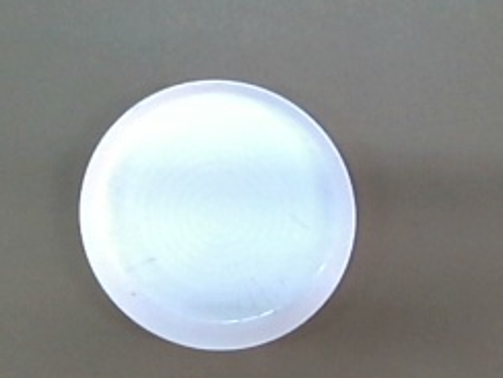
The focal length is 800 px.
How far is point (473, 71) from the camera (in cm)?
53.1
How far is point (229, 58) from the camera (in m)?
0.529
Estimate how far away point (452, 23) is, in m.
0.524
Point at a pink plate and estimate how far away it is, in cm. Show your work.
Pixel: (219, 215)
Edge pixels: (79, 215), (357, 215)
Size in the image = 357 - 79 = 278 px
Actual size ≈ 18.8 cm
Distance from the camera = focal length · actual size / size in the image = 800 · 18.8 / 278 = 54.1 cm
